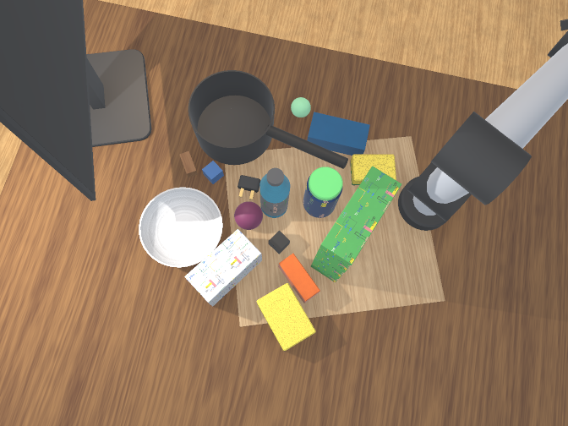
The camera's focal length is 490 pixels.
From the cube at 279,242, how far is pixel 2,38? Report lengths in centimetres.
=> roughly 56.3cm
does the camera sit more than 200cm from the box at 224,267
(Y/N)
=> N
Distance from camera to the sponge at 365,162: does it exceed 200cm? (Y/N)
=> N
